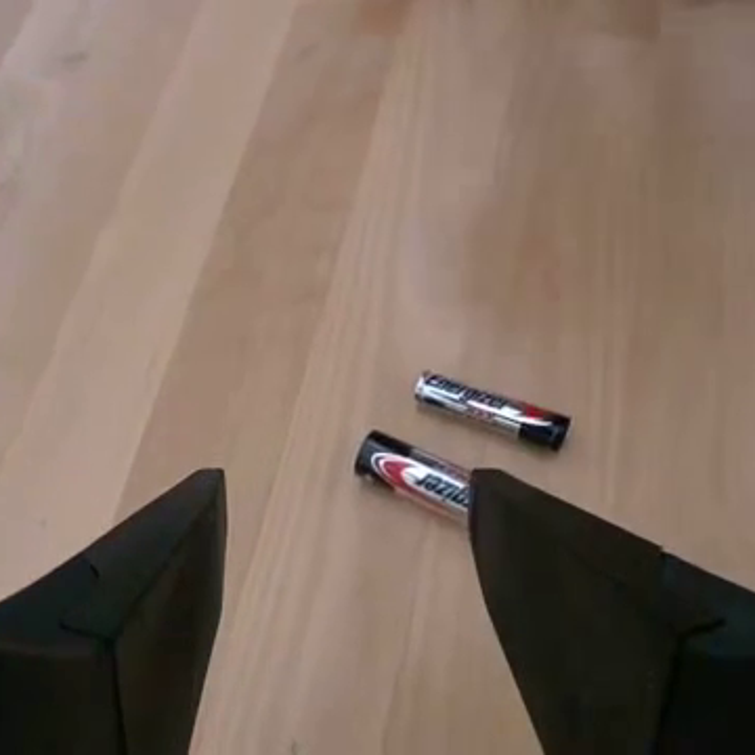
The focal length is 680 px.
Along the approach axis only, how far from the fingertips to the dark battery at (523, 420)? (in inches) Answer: Approximately 3.1 in.
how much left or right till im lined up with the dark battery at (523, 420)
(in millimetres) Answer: Approximately 53 mm right.
